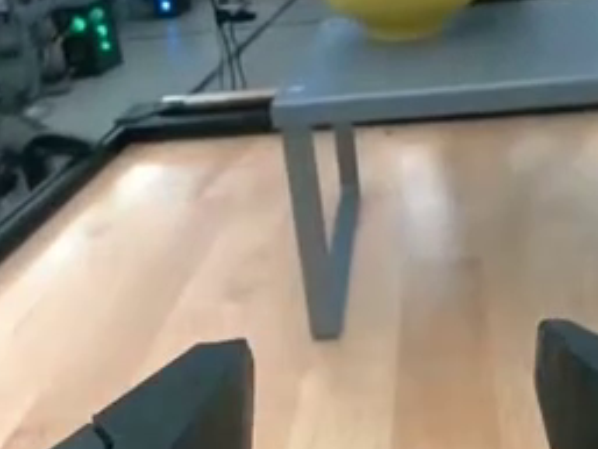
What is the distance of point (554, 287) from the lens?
0.435 meters

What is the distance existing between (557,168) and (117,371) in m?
0.373

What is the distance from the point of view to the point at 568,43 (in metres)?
0.397

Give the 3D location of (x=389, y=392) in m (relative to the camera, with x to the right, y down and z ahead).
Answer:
(0.045, 0.082, 0.369)

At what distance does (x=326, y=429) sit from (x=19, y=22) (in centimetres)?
444.7

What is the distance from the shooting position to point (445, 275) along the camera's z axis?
0.464 meters

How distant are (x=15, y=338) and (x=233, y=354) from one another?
41.1 cm

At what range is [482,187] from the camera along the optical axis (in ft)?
1.915

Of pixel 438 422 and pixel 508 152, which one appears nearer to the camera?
pixel 438 422

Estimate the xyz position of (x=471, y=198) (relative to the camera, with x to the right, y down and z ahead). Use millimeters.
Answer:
(129, -19, 563)

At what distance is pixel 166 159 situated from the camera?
0.745 m

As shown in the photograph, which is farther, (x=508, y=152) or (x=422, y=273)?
(x=508, y=152)

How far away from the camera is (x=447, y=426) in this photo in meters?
0.340

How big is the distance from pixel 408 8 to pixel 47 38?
455.7cm

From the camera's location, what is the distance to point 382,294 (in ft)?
1.491

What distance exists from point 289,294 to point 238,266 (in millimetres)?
58

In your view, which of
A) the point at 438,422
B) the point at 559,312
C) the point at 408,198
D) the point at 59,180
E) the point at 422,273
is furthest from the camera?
the point at 59,180

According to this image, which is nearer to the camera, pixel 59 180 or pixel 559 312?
pixel 559 312

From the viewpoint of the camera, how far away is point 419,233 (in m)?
0.521

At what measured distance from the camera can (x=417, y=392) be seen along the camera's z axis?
366mm

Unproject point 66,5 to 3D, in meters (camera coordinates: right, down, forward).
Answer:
(-1.380, -1.299, 4.484)

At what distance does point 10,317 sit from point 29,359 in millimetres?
58

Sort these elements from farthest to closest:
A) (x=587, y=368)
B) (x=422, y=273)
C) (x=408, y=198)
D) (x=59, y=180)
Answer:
1. (x=59, y=180)
2. (x=408, y=198)
3. (x=422, y=273)
4. (x=587, y=368)
